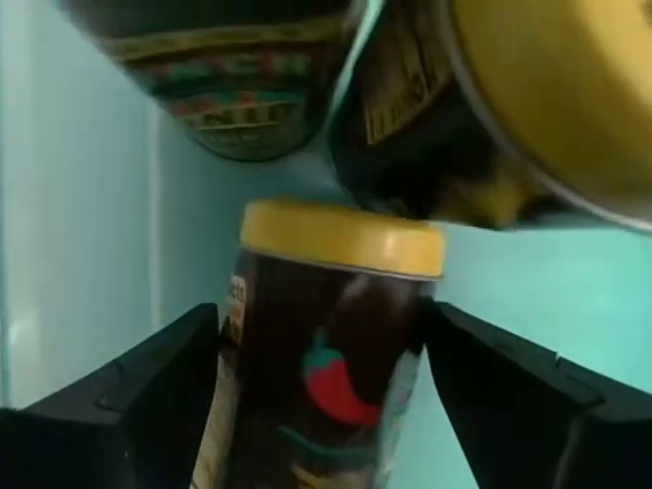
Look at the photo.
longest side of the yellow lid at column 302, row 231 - 4.1 cm.
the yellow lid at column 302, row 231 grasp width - 1.1 cm.
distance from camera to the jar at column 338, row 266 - 8.2 cm.
